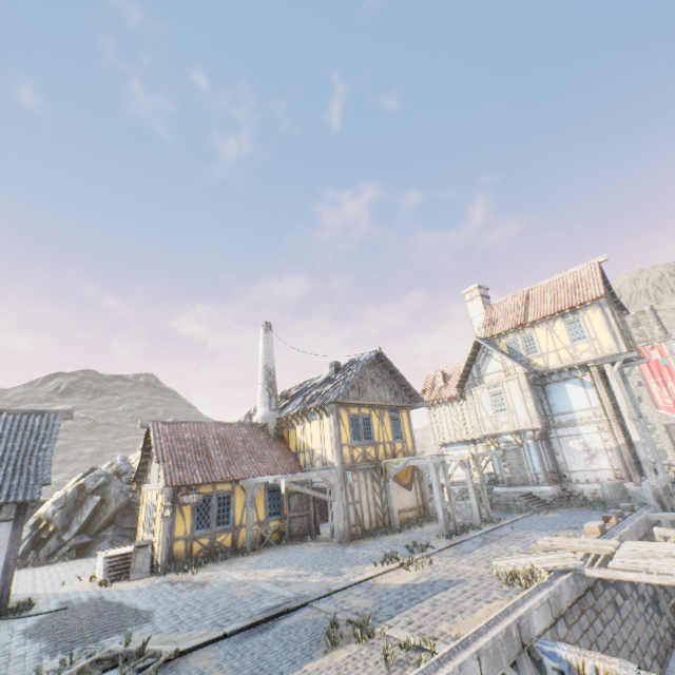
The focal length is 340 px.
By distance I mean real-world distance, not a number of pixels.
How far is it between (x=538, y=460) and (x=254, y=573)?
51.4 feet

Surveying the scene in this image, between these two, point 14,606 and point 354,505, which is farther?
point 354,505

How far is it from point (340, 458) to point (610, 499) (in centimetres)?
1269

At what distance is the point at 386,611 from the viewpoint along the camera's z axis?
7.25 metres

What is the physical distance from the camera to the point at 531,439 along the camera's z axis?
19.0 m

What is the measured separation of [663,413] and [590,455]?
34.8m

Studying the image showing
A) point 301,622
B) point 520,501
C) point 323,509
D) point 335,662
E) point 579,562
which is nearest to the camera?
point 335,662

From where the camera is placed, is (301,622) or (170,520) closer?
(301,622)

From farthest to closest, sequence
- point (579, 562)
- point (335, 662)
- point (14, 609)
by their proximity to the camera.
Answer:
point (14, 609)
point (579, 562)
point (335, 662)

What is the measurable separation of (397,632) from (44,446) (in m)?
12.6

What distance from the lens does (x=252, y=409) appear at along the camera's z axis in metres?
26.5

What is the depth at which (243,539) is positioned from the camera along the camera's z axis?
48.0ft

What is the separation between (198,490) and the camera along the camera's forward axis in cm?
1366

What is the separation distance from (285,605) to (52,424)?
428 inches

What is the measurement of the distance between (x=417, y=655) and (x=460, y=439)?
64.6 feet

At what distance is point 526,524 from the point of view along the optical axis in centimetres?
1416

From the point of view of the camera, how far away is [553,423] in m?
19.1

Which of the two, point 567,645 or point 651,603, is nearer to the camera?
point 567,645

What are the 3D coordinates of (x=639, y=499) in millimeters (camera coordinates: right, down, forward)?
(14094, 7551, 15742)

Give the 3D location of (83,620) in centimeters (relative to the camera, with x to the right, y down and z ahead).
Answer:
(-641, 715, 852)

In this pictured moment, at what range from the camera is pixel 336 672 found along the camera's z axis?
17.4 ft

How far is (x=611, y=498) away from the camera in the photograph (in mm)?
15641

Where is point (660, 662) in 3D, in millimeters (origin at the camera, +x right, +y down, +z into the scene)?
(8673, 8729, 9055)
